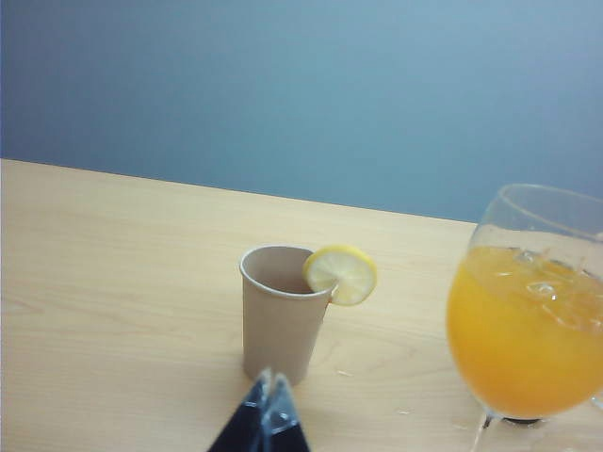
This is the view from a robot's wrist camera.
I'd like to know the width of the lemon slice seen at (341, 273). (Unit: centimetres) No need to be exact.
4 centimetres wide.

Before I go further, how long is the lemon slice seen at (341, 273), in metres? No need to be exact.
0.05 metres or so.

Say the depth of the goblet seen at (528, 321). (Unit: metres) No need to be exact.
The goblet seen at (528, 321) sits about 0.17 metres away.

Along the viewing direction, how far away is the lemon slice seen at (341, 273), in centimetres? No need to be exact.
Its depth is about 31 centimetres.

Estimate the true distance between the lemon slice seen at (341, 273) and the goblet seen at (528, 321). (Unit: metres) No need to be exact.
I get 0.15 metres.

